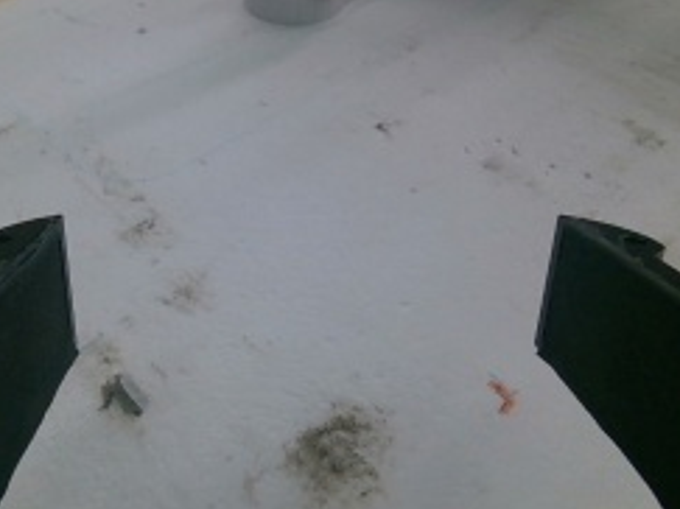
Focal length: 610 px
1. The stained white mat at pixel (331, 230) or the surface at (608, 309), farther from camera? Use a full sentence.
As for the stained white mat at pixel (331, 230) and the surface at (608, 309), the farther away is the stained white mat at pixel (331, 230).
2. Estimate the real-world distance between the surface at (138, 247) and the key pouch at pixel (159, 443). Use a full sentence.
This photo doesn't show any key pouch.
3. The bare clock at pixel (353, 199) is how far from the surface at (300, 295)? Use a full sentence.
I can't spot any bare clock.
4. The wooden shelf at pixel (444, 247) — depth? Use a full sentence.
I don't see a wooden shelf.
